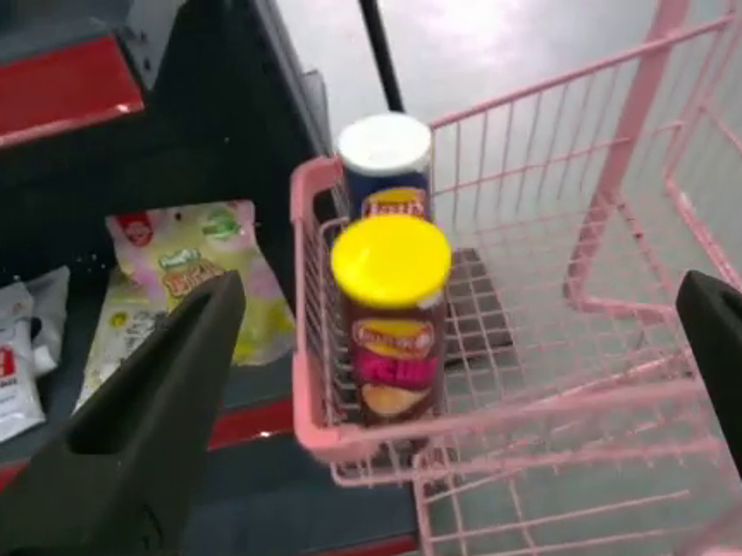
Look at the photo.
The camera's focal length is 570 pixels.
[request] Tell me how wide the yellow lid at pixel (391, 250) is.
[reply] It measures about 6.7 cm.
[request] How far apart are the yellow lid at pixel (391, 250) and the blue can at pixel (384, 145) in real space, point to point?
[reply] The distance is about 11.4 cm.
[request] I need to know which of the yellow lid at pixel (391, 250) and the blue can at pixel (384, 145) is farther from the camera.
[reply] The blue can.
